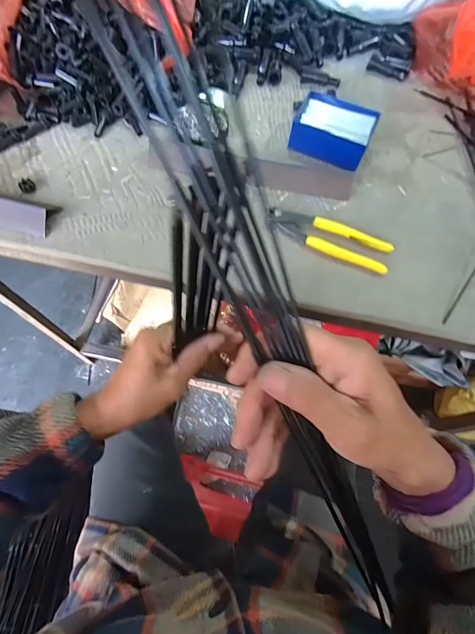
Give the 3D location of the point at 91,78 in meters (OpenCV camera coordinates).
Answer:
(-0.214, -0.348, 0.494)

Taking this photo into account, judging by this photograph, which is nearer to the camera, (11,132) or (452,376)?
(11,132)

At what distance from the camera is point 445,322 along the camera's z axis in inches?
15.82

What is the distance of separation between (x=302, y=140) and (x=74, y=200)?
333 mm

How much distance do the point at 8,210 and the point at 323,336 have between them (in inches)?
16.77

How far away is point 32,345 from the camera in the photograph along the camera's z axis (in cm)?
123.1

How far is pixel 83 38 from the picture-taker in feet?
1.629

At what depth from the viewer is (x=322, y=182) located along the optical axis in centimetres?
46.9

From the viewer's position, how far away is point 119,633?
252 millimetres

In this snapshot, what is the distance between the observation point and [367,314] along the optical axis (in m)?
0.412

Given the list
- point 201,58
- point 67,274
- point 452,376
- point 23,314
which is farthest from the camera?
point 67,274

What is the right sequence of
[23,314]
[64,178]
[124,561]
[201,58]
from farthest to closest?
[23,314], [201,58], [64,178], [124,561]

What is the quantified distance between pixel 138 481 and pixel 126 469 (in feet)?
0.084

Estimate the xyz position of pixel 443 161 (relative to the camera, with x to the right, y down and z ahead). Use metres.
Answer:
(0.318, -0.239, 0.521)

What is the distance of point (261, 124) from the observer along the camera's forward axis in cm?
53.1

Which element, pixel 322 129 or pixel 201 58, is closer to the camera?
pixel 322 129

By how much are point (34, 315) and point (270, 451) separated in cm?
83.8

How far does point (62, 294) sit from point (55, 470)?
120.0cm

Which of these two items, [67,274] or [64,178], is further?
[67,274]

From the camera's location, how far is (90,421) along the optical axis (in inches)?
10.30

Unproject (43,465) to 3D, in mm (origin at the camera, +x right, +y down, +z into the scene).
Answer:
(-139, 106, 243)

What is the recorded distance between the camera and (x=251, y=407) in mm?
177

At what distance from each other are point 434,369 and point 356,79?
734 millimetres
